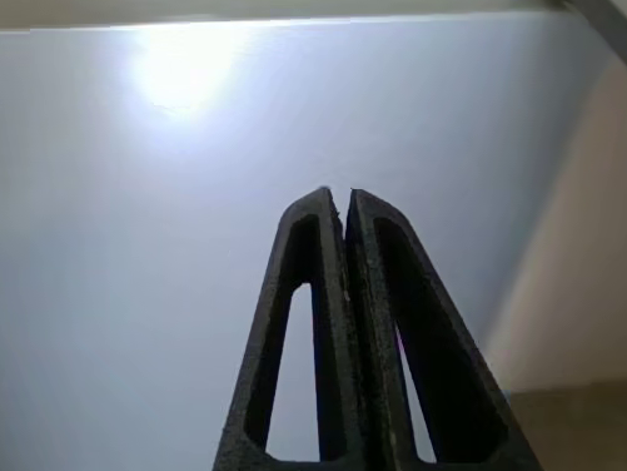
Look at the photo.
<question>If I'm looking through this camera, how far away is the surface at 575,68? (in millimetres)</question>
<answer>781</answer>
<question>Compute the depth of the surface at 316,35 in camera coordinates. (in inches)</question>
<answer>27.1</answer>
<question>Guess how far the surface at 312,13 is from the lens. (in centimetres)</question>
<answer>68.8</answer>
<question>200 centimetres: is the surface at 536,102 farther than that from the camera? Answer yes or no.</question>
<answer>no</answer>
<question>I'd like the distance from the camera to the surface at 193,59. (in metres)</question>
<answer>0.683</answer>
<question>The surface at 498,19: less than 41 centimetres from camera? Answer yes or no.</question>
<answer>no</answer>
